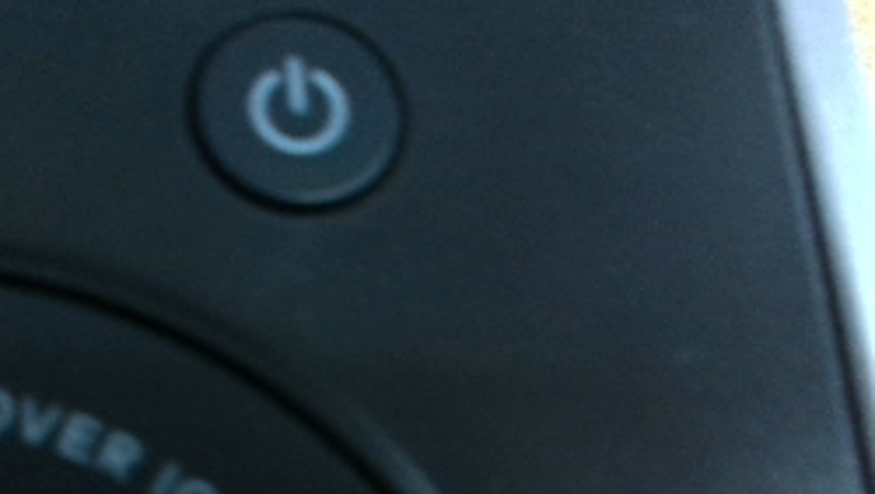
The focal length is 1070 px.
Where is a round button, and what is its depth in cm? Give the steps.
Location: (299, 99)
Endpoints: (197, 112), (400, 112)
Apparent size = 400 − 197 = 203 px
Physical size ≈ 1.2 cm
Distance = focal length × physical size ÷ apparent size = 1070 × 1.2 ÷ 203 = 6.3 cm
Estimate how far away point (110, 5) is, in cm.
6.2
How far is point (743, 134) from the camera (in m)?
0.065
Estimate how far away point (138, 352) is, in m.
0.056
